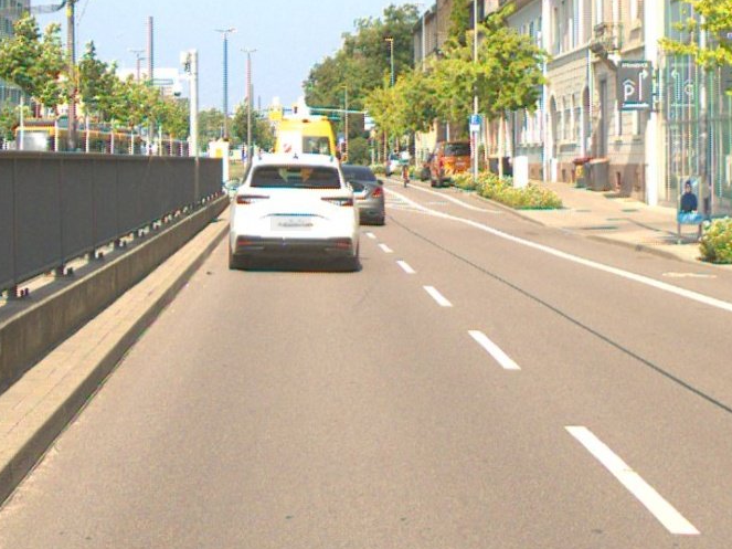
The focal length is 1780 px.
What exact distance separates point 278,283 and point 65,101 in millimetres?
48501

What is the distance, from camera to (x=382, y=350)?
14.4m

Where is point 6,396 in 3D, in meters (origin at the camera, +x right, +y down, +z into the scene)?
(-2.07, 0.66, 10.30)

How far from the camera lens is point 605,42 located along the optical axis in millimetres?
64151

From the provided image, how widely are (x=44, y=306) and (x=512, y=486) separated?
4.81m

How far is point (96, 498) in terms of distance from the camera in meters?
8.09

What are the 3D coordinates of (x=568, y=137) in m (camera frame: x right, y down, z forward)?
(8.34, -5.36, 73.38)

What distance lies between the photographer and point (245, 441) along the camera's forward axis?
9745mm

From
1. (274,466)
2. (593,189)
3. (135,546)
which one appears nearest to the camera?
(135,546)

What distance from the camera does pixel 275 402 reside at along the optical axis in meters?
11.4

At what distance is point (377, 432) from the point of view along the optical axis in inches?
397

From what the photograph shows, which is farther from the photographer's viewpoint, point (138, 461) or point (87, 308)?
point (87, 308)

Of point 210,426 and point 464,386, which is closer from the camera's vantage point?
point 210,426

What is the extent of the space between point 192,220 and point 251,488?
23231mm

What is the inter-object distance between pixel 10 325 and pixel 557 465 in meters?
3.67

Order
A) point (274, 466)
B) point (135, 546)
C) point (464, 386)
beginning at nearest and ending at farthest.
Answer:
point (135, 546) → point (274, 466) → point (464, 386)

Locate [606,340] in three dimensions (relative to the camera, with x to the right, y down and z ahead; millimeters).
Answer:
(2096, 545, 15632)

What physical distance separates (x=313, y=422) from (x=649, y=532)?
11.3 ft

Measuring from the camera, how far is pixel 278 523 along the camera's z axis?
24.9 ft

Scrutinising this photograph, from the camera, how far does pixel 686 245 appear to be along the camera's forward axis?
32.8 meters

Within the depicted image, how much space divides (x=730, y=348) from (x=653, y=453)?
5.94 m

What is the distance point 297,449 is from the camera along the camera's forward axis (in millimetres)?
9492

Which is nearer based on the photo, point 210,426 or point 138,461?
point 138,461
